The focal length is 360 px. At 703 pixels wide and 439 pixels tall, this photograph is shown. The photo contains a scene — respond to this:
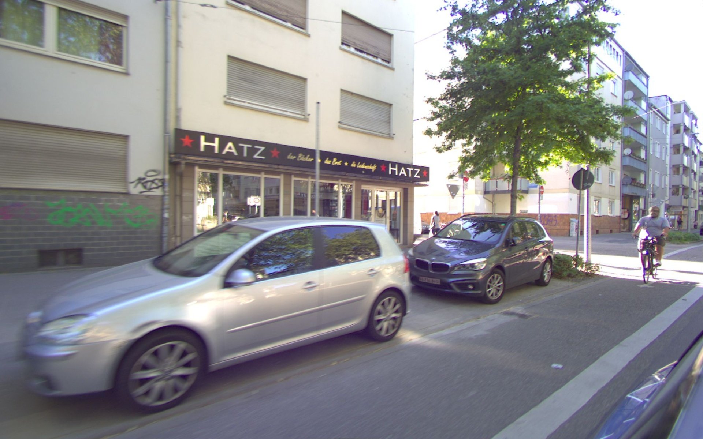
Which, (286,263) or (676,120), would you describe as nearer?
(286,263)

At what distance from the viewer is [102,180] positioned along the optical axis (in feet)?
28.3

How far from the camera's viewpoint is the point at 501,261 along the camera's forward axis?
6.68m

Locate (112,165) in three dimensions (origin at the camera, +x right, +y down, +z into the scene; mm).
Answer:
(-5630, -1150, 8732)

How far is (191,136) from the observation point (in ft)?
30.5

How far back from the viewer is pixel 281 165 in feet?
37.6

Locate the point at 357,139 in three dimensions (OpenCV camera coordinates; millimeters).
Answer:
(417, -2703, 13551)

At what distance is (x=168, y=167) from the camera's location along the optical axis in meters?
9.36

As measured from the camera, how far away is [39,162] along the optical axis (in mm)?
7874

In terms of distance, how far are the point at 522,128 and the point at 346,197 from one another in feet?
20.6

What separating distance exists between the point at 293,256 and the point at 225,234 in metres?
1.08

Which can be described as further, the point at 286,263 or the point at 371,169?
the point at 371,169

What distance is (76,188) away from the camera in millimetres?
8201

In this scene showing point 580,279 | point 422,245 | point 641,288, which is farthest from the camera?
point 580,279

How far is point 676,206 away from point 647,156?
65.7 ft

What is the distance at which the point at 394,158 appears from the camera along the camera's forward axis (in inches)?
584

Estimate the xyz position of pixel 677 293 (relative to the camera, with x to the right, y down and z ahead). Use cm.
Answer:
(671, 154, 738)

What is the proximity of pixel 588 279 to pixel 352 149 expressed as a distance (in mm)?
8212

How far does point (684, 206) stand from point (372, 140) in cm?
5896

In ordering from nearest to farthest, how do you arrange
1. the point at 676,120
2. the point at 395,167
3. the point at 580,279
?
the point at 580,279 → the point at 395,167 → the point at 676,120

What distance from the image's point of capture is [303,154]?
452 inches

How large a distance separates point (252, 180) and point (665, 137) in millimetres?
55589

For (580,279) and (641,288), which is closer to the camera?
(641,288)
